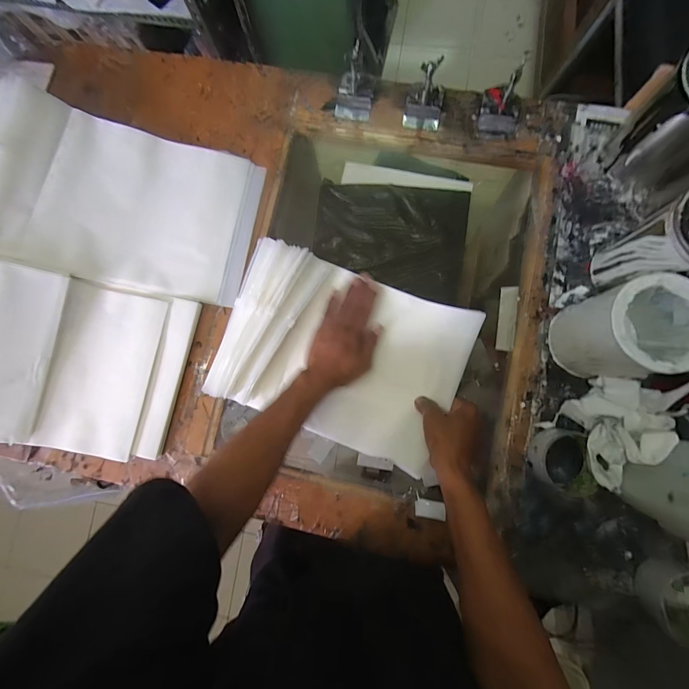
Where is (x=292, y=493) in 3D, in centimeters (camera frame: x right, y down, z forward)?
(-7.9, 22.4, 52.0)

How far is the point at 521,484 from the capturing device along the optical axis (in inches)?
19.53

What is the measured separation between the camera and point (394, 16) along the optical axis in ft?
4.573

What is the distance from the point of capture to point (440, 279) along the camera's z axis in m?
0.549

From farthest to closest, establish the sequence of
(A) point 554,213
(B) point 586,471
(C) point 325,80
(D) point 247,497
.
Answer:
1. (C) point 325,80
2. (A) point 554,213
3. (B) point 586,471
4. (D) point 247,497

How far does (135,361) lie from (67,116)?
0.388 m

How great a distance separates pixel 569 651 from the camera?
3.624 feet

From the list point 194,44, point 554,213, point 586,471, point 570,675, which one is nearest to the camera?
point 586,471

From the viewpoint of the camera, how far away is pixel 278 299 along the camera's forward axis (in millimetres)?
506

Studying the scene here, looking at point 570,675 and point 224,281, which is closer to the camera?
point 224,281

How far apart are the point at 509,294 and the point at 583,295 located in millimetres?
104

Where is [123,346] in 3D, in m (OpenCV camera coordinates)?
(-0.339, 0.003, 0.530)

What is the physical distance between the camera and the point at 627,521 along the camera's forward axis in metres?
0.478

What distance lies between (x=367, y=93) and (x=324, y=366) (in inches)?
18.15

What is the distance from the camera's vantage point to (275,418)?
430 mm

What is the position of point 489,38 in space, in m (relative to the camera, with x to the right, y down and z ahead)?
(0.583, -1.234, 1.391)

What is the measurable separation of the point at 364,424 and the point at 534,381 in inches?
10.24

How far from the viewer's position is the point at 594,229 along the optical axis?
531mm

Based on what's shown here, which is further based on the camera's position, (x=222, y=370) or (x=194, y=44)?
(x=194, y=44)

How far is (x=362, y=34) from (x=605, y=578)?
1581mm

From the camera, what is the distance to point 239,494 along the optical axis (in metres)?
0.377

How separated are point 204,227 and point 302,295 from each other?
0.705 feet

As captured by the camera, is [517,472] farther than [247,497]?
Yes
